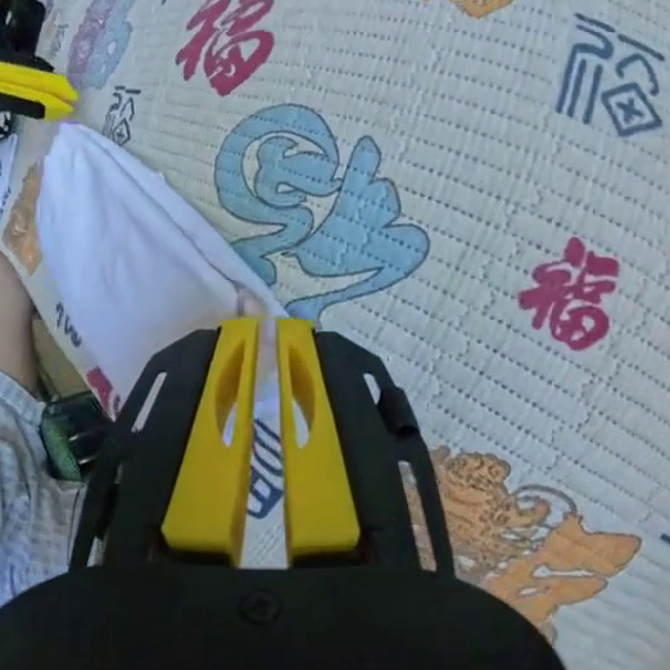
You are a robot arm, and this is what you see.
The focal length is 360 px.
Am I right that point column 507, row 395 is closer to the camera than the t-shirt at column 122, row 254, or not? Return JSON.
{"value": true}

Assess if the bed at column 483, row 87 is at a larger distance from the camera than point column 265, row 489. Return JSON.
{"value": false}

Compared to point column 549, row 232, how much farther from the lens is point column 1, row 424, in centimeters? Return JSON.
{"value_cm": 23.2}

